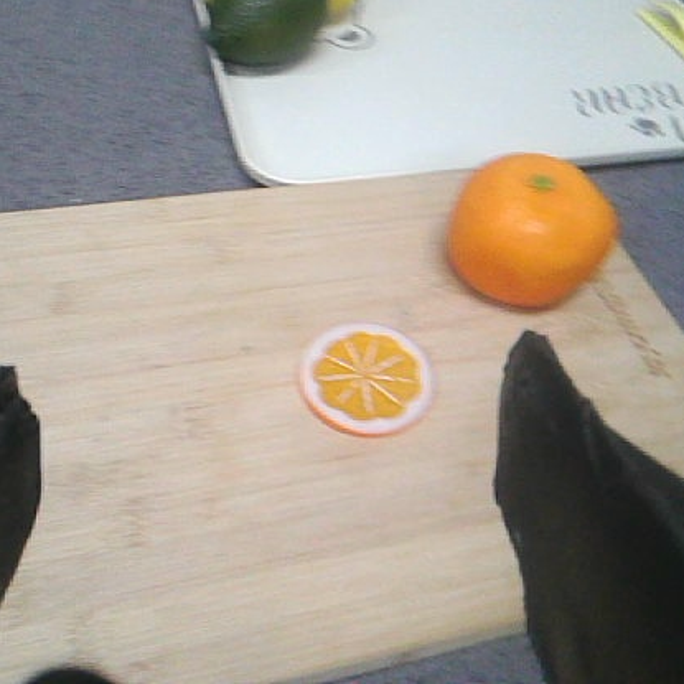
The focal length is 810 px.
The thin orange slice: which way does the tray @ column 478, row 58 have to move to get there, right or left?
Left.
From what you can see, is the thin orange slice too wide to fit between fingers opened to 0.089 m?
No.
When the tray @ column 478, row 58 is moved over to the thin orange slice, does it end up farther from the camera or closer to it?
Closer.
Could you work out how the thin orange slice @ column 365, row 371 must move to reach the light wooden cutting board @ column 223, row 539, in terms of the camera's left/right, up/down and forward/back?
Left: 0.057 m / down: 0.052 m / back: 0.055 m.
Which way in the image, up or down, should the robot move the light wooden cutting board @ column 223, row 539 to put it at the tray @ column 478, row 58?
Up.
